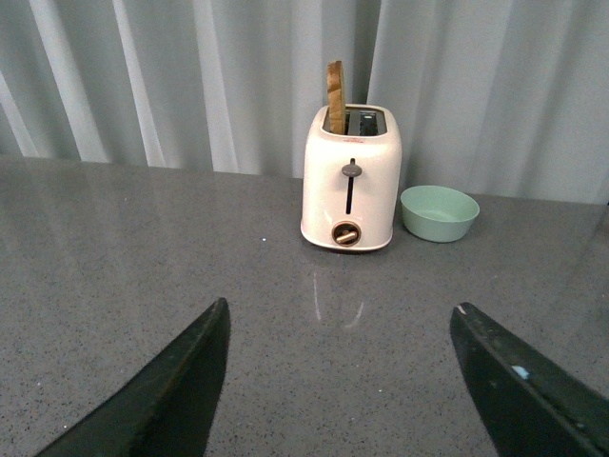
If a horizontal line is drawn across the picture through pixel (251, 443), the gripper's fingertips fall above it.
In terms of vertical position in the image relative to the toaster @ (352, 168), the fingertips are further down.
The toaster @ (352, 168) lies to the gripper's right.
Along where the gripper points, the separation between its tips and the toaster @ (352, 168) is 347 mm.
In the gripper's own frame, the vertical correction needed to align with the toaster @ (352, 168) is 88 mm down.
